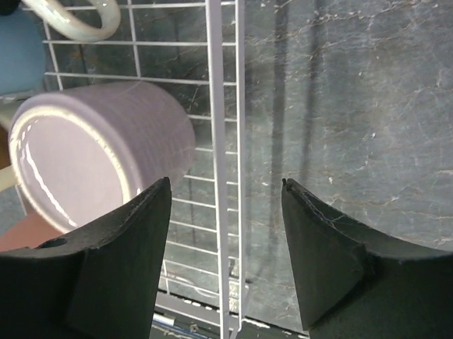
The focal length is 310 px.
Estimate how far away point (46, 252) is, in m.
0.063
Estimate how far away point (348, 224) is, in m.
0.092
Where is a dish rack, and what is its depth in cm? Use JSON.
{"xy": [206, 274], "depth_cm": 36.5}
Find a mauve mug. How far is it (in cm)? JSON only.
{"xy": [90, 146], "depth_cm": 16.6}
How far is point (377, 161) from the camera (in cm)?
24.7
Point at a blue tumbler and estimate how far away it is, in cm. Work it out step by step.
Position in the image: (12, 47)
Opposite edges: (12, 13), (12, 93)
Size in the image = 93 − 13 = 80 px
Physical size ≈ 6.3 cm
Depth = focal length × physical size / size in the image = 310 × 6.3 / 80 = 24.4 cm
